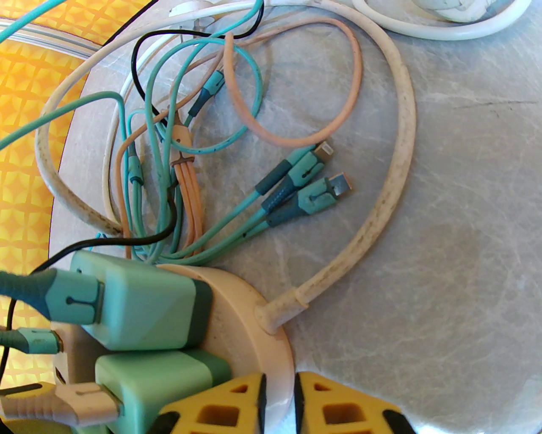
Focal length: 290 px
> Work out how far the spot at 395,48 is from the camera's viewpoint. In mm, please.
97 mm
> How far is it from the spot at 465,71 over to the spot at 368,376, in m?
0.132 m
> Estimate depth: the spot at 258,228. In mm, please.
127 mm
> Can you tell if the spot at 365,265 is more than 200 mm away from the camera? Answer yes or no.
no
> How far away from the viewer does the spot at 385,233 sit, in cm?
9.9 cm
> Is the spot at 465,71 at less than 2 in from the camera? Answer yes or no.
no
